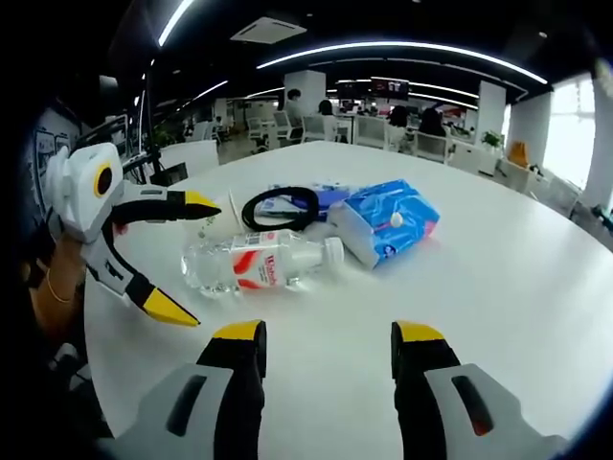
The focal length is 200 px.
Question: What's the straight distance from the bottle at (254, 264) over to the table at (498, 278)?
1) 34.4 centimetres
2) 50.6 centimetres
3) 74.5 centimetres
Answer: 1

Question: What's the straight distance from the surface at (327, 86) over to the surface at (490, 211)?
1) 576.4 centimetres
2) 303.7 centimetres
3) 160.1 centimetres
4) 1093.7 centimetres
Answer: 1

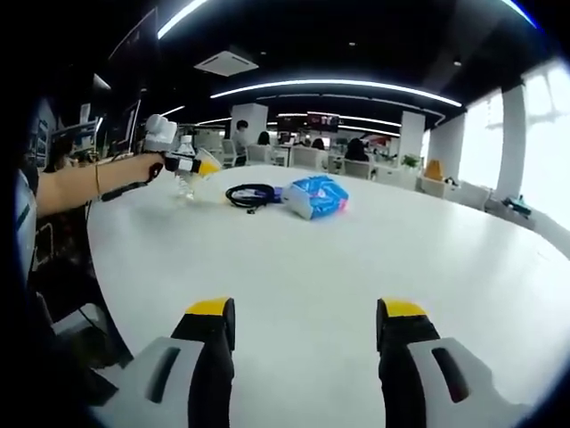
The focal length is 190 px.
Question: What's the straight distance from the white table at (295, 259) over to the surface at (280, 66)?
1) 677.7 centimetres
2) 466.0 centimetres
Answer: 2

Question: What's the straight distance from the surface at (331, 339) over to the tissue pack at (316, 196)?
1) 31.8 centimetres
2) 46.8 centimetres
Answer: 1

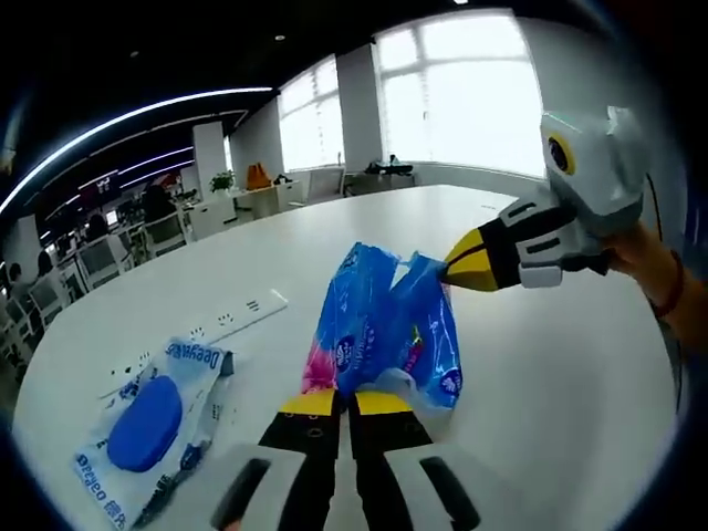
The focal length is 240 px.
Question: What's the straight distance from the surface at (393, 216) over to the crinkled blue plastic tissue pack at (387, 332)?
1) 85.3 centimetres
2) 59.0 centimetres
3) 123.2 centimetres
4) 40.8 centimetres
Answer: 2

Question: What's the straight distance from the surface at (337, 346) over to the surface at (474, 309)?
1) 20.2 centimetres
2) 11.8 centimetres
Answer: 1

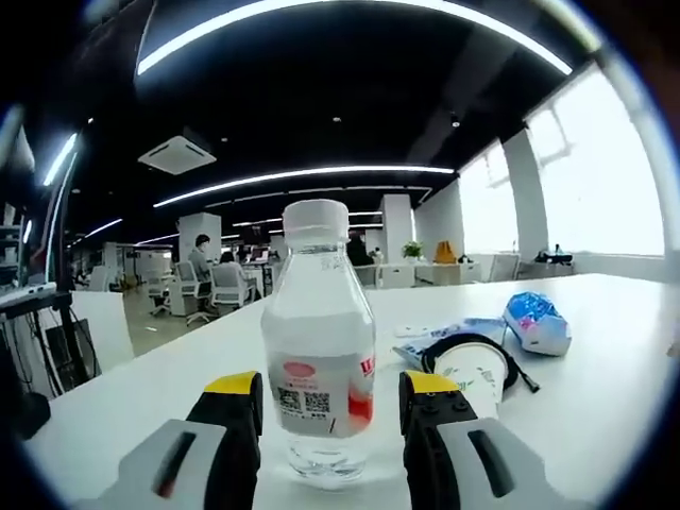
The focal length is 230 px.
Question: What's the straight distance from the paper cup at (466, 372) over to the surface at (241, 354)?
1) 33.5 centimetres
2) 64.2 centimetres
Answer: 1

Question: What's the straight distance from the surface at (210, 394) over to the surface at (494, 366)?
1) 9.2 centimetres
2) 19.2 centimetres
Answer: 2

